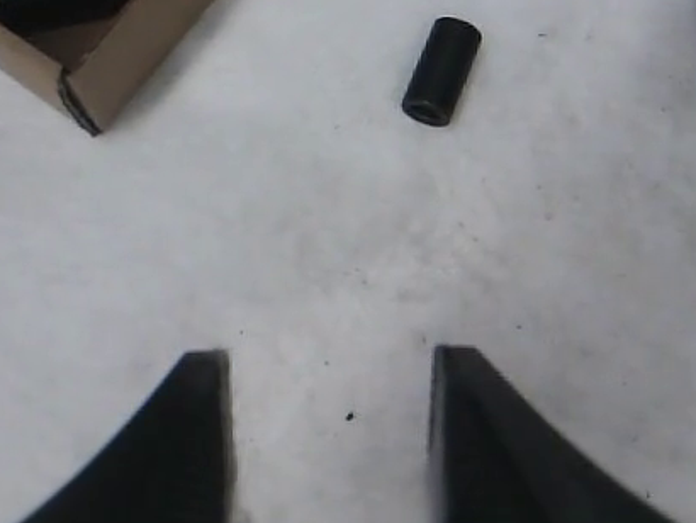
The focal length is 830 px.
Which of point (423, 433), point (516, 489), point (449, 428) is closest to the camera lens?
point (516, 489)

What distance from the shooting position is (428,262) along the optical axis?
0.28 metres

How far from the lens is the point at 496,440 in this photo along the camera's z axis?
9.1 cm

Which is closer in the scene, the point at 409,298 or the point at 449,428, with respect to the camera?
the point at 449,428

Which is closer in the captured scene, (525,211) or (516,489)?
(516,489)

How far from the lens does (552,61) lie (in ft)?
0.97

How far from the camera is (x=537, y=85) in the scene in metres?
0.29

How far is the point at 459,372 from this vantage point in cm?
10.8

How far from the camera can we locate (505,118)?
291 mm

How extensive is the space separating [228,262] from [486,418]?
188 mm

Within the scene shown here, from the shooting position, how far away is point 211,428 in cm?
9.9

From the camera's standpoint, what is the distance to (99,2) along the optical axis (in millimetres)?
273

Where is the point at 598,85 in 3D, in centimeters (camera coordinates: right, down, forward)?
(8.9, -6.3, 29.6)

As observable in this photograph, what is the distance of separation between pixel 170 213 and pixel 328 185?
0.177 feet

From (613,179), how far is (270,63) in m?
0.12

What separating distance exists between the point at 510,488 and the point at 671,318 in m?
0.22

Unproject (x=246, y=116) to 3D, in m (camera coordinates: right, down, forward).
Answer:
(-0.035, -0.050, 0.282)

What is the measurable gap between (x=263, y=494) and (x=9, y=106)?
0.15 metres

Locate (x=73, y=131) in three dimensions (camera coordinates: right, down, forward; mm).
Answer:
(-93, -44, 275)

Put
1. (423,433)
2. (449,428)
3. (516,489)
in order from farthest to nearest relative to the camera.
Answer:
1. (423,433)
2. (449,428)
3. (516,489)

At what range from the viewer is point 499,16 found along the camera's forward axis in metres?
0.30

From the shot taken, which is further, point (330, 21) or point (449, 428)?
point (330, 21)

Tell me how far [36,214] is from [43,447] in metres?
0.07
